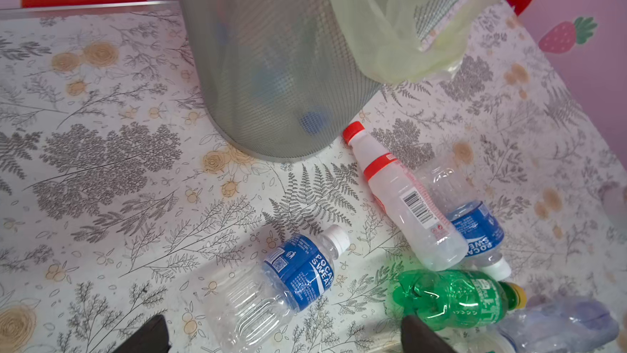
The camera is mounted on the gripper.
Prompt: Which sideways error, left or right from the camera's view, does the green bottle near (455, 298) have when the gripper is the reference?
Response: Right.

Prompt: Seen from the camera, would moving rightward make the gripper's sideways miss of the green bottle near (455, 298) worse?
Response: No.

